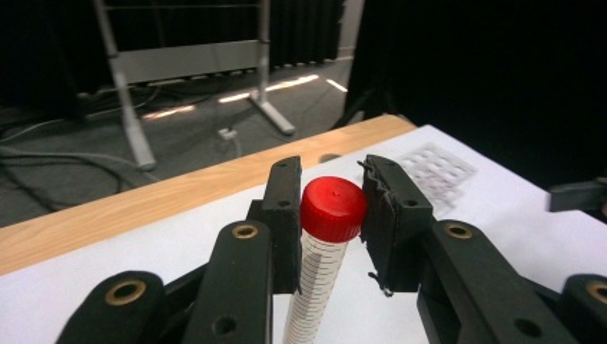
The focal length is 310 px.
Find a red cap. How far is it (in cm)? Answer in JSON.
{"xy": [334, 202], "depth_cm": 9.2}
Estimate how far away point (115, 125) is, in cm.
164.9
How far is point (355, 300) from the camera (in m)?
0.329
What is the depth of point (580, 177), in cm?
87.6
